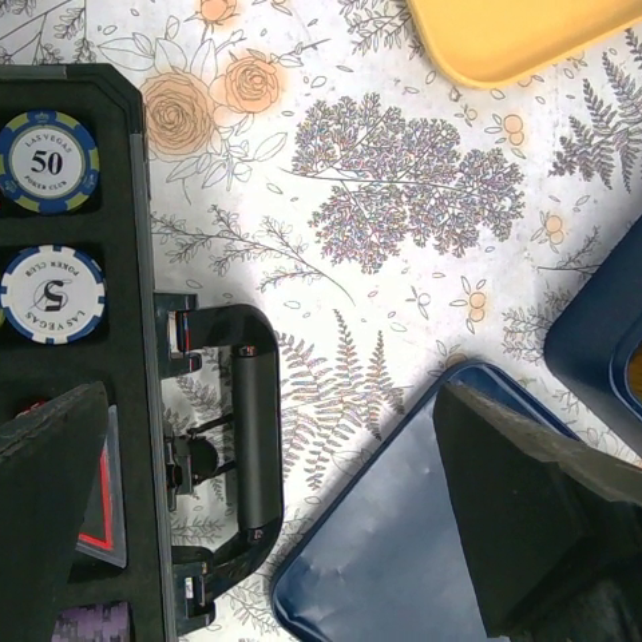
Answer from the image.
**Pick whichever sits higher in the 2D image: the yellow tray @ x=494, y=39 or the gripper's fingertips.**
The yellow tray @ x=494, y=39

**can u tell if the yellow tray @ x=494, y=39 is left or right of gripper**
Right

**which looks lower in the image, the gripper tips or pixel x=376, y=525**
Pixel x=376, y=525

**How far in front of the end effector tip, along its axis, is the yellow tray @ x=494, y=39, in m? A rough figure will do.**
0.22 m

